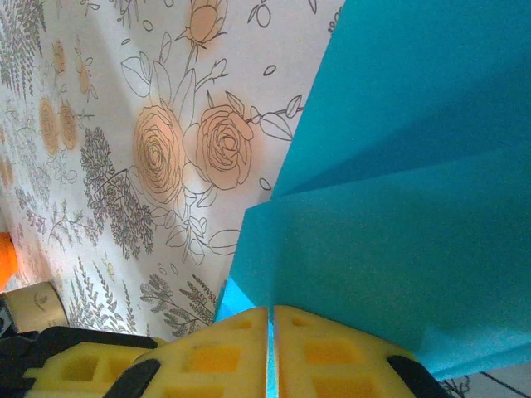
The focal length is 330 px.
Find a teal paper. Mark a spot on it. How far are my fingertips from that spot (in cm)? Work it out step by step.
Where the fingertips would meet: at (272, 322), depth ~ 9.3 cm
Teal paper: at (413, 257), depth ~ 6.1 cm
Forward = object depth - fingertip depth = 6.1 - 9.3 = -3.2 cm
Right of the fingertips ~ 2.6 cm
Down from the fingertips ~ -2.5 cm
Distance = sqrt(forward**2 + right**2 + down**2) = sqrt((-3.2)**2 + 2.6**2 + (-2.5)**2) = 4.8 cm
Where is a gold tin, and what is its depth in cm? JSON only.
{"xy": [36, 308], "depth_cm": 26.9}
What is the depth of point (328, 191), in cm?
7.3
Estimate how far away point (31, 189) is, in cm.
29.1
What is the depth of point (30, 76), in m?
0.235
